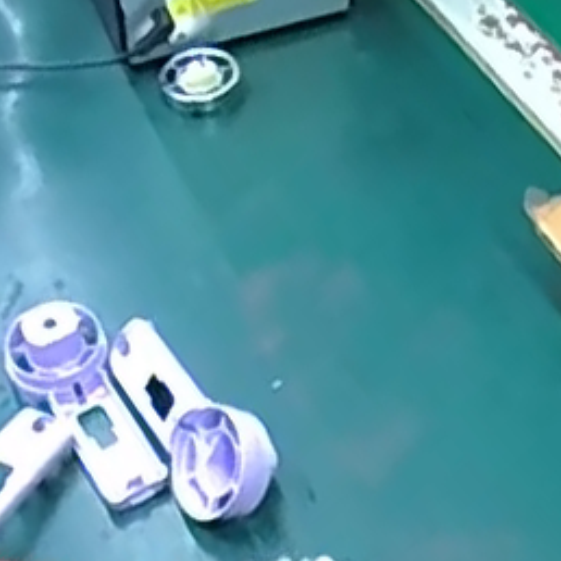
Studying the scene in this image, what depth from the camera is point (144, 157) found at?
0.610m

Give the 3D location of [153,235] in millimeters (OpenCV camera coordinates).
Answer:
(-59, -21, 580)

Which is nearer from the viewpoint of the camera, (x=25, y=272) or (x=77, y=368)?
(x=77, y=368)

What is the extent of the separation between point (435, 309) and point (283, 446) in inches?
3.67

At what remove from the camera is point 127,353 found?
19.42 inches

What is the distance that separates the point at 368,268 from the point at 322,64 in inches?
5.52

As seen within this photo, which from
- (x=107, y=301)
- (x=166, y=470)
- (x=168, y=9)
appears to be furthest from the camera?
(x=168, y=9)

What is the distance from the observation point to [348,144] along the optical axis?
0.603 metres

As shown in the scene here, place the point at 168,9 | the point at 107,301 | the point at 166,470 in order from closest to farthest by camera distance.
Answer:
the point at 166,470 < the point at 107,301 < the point at 168,9

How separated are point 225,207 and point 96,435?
0.143 meters

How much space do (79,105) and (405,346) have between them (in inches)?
8.82

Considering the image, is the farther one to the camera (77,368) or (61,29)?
(61,29)

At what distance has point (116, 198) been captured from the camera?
23.53 inches

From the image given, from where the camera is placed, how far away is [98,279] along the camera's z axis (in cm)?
55.8

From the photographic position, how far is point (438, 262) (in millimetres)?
549

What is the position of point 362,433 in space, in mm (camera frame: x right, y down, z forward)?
(32, 59, 493)

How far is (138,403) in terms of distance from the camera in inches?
18.99

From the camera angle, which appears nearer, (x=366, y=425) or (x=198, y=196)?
(x=366, y=425)

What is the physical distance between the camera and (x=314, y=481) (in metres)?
0.478

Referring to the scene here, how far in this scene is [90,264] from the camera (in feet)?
1.854

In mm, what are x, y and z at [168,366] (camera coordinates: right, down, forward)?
(-43, 33, 480)

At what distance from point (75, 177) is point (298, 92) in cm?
12.1

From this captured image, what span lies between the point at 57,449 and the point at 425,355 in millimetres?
153
